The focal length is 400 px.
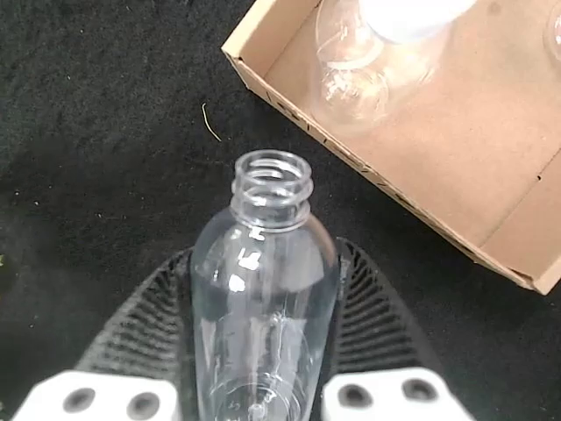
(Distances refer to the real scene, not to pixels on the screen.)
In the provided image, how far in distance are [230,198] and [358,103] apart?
8.1 cm

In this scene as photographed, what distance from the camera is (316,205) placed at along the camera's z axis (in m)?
0.20

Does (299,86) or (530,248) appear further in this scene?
(299,86)

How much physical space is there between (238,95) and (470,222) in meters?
0.13

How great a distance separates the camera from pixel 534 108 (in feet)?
0.64

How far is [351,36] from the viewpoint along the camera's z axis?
195 mm

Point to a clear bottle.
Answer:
(263, 299)

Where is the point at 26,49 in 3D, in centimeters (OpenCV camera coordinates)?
(-13.4, -8.4, 21.5)

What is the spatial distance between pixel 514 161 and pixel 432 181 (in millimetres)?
40

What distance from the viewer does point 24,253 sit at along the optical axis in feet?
0.72

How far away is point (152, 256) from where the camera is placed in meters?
0.21

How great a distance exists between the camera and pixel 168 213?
211mm

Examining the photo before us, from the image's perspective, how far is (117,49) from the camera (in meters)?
0.21

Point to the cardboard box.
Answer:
(439,167)

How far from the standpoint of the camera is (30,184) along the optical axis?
0.22m

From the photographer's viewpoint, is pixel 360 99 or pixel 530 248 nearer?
pixel 530 248

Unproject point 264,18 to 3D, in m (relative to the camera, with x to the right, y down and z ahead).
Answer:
(-0.004, -0.071, 0.153)

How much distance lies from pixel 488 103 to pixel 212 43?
0.14 meters

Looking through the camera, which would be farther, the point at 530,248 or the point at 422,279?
the point at 422,279
